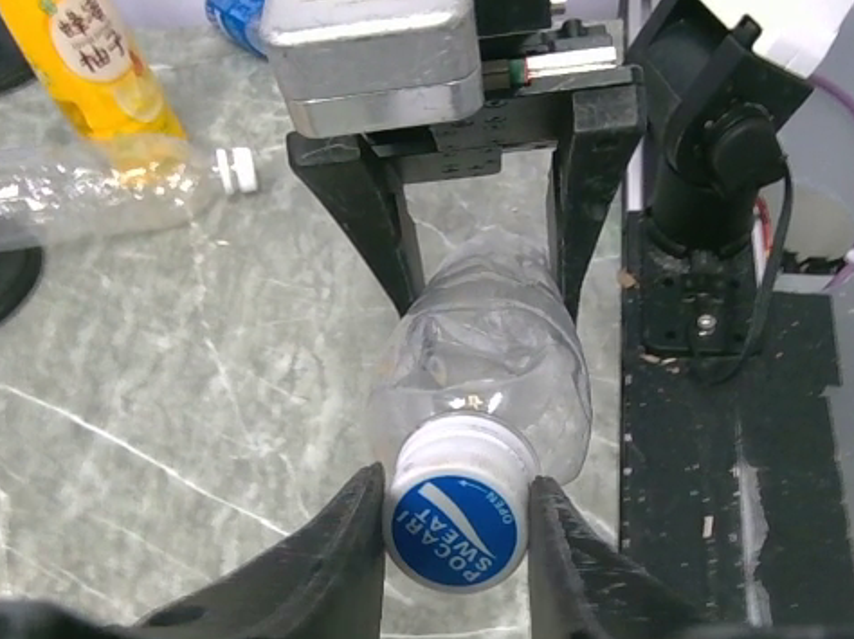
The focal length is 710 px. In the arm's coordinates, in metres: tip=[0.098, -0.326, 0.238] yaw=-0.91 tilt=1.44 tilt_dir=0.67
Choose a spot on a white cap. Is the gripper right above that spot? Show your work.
White cap: at (465, 467)
Going straight down, the gripper lands at: (465, 491)
Offset right in the picture ≈ 0.003 m
Offset up in the picture ≈ -0.004 m
Picture right, in the arm's axes = (cos(yaw), sin(yaw)) = (cos(-0.91), sin(-0.91)) = (0.614, -0.790)
Picture up, in the arm's axes = (-sin(yaw), cos(yaw)) = (0.790, 0.614)
Move = offset right × picture right + offset up × picture up = 0.003 × (0.614, -0.790) + (-0.004) × (0.790, 0.614) = (-0.001, -0.005) m
New position = tip + move = (0.098, -0.326) + (-0.001, -0.005) = (0.097, -0.331) m
Length of the move = √((-0.001)² + (-0.005)²) = 0.005 m
Lined up (within 0.02 m)? 0.005 < 0.02, so yes
